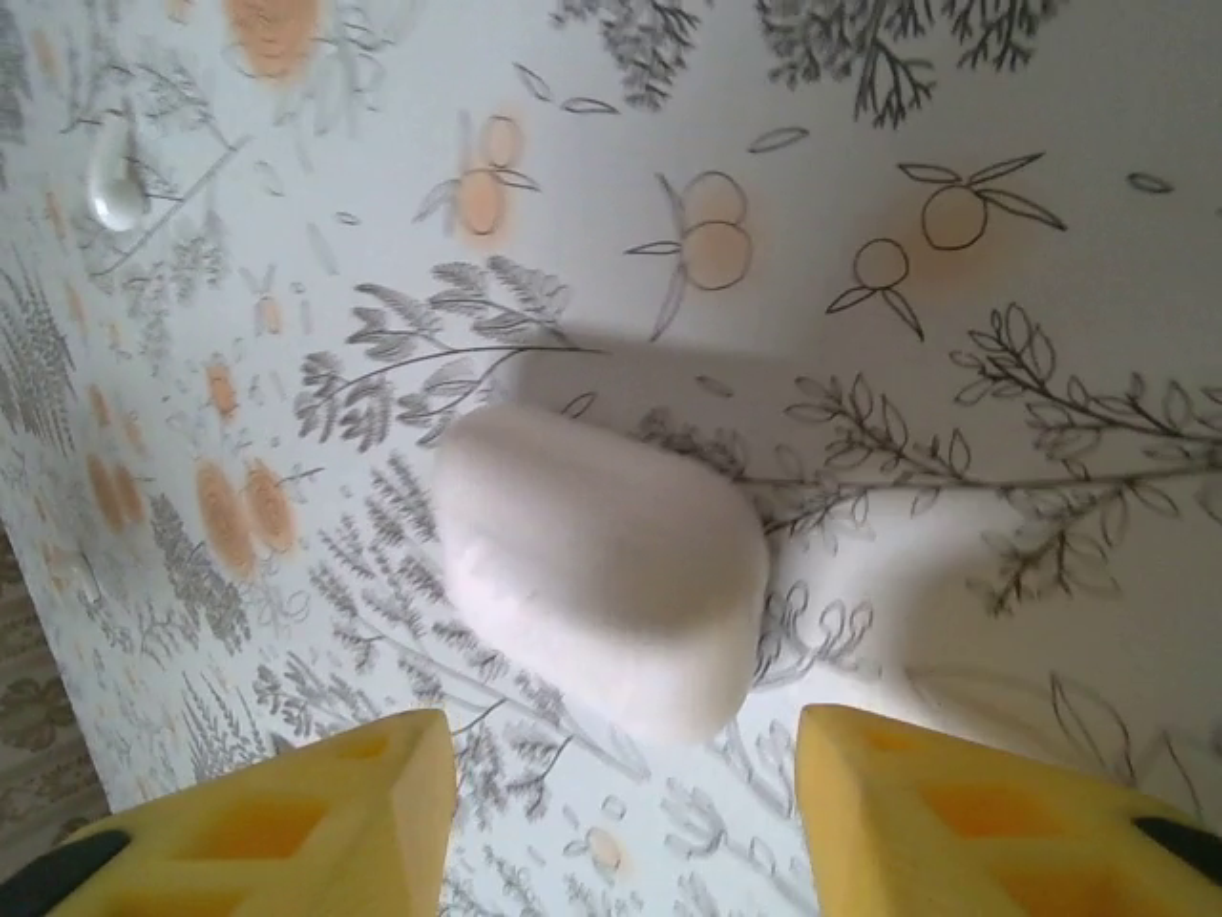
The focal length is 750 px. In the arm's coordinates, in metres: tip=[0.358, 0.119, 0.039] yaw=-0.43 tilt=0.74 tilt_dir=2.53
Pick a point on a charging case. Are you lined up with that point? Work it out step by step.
Charging case: pixel (604, 564)
Going straight down, the gripper lands at: (672, 705)
Error right in the picture: about -0.010 m
Error up in the picture: about 0.019 m
Picture right, in the arm's axes = (cos(yaw), sin(yaw)) = (cos(-0.43), sin(-0.43)) = (0.909, -0.417)
Picture up, in the arm's axes = (-sin(yaw), cos(yaw)) = (0.417, 0.909)
Move = error right * picture right + error up * picture up = -0.010 * (0.909, -0.417) + 0.019 * (0.417, 0.909) = (-0.001, 0.021) m
New position = tip + move = (0.358, 0.119) + (-0.001, 0.021) = (0.357, 0.140) m
Length of the move = sqrt((-0.001)^2 + 0.021^2) = 0.021 m
Lined up (within 0.02 m)? 0.021 >= 0.02, so no
